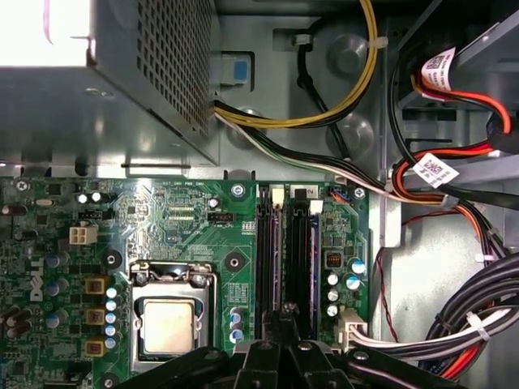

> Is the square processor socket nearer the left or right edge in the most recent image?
left
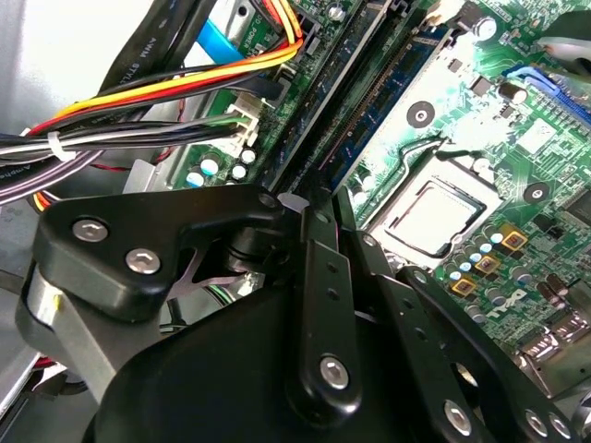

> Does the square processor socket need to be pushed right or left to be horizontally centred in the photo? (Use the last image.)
left
